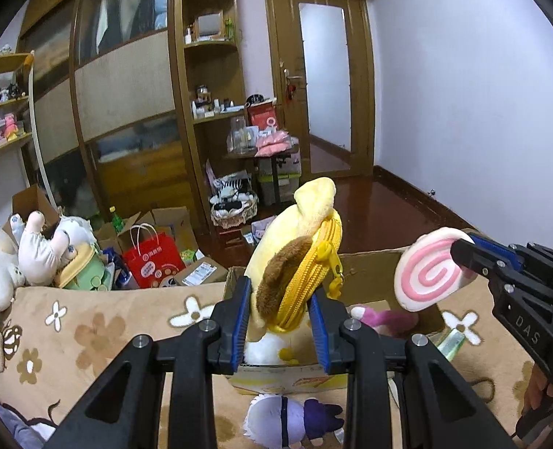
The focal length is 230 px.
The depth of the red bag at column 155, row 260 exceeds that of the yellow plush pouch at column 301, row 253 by 71.8cm.
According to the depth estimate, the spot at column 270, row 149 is 101.3cm from the camera.
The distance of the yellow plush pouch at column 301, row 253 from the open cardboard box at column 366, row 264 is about 22.6cm.
